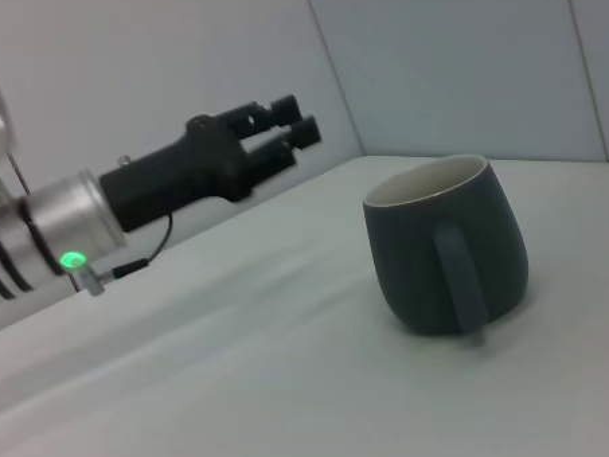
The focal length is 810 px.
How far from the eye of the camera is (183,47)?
909mm

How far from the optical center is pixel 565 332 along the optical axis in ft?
1.456

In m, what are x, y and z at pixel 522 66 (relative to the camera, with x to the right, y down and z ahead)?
(0.189, -0.141, 0.702)

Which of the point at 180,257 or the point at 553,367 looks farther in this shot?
the point at 180,257

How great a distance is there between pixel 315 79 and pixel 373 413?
0.617 meters

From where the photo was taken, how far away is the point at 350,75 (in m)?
0.956

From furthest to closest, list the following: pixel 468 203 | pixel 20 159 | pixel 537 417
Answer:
pixel 20 159, pixel 468 203, pixel 537 417

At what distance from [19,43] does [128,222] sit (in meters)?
0.376

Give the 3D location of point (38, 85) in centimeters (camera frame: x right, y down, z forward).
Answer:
(-26.7, -14.4, 84.9)

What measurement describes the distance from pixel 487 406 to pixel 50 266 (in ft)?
0.946

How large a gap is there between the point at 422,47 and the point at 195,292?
1.082 ft

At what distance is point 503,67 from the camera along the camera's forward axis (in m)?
0.724

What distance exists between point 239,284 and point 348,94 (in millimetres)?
355

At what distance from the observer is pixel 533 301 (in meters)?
0.490

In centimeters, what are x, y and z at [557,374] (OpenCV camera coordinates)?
(12.9, 7.4, 40.8)

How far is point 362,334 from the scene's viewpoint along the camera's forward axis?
532mm

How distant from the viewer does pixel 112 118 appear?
2.909 feet

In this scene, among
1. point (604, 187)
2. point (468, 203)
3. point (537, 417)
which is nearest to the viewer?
point (537, 417)

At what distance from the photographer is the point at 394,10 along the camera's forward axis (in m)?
0.819

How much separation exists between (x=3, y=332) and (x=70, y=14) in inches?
12.86

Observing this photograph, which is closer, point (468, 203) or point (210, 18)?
point (468, 203)

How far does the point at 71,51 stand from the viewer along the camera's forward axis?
0.858 metres

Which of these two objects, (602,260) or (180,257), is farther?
(180,257)
